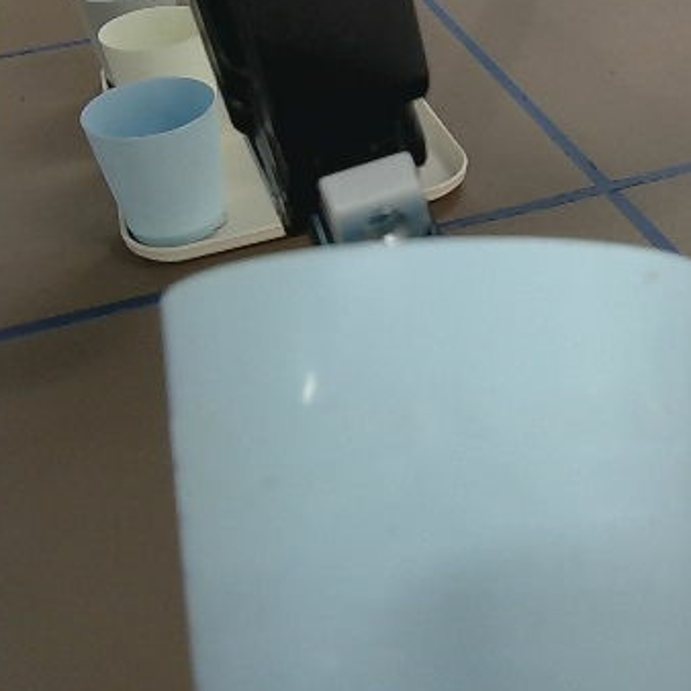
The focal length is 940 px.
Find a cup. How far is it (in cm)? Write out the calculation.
Location: (180, 176)
Edge pixels: (141, 80), (182, 243)
Size in pixels = sqrt((182 - 141)**2 + (243 - 80)**2) = 168 px
Physical size ~ 10.1 cm
Distance = focal length * physical size / size in pixels = 940 * 10.1 / 168 = 56.5 cm
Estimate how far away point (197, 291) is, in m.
0.142
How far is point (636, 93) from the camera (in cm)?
69.3
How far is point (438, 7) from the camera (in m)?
0.853
